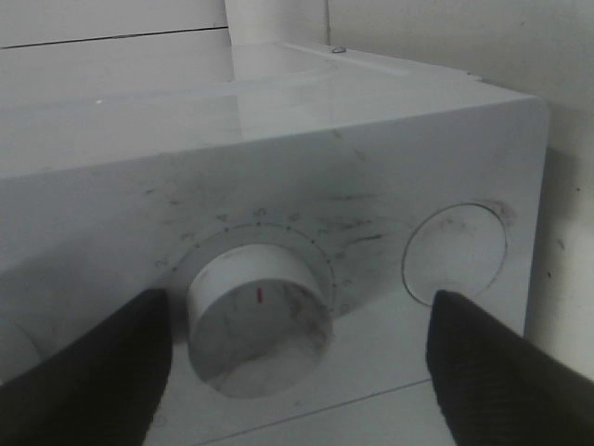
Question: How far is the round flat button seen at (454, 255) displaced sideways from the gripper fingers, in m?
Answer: 0.048m to the right

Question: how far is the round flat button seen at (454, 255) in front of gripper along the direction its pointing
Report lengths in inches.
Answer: 1.0in

